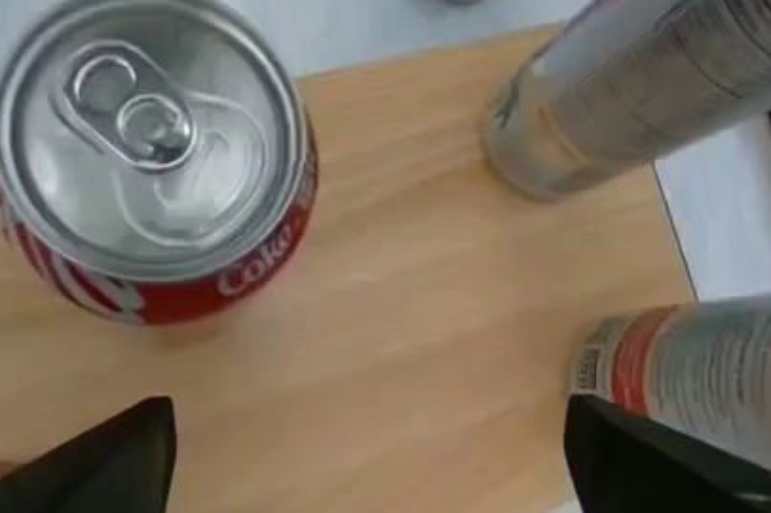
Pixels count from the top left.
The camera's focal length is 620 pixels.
[request] The plank at pixel (340, 415) — how far ahead of the fingertips along the approach axis in meters? Digits only.
[reply] 0.112
[request] Using the camera on the wrist, should the hand be nudged up or down to point right at the Coke can at pixel (150, 158)?
[reply] up
[request] How much lateral travel brings the tool tip in line with the Coke can at pixel (150, 158) in meters? Digits only. Use signs: + is left.
[reply] 0.040
[request] is it lined up with the plank at pixel (340, 415) within 0.03 m or not
[reply] nope
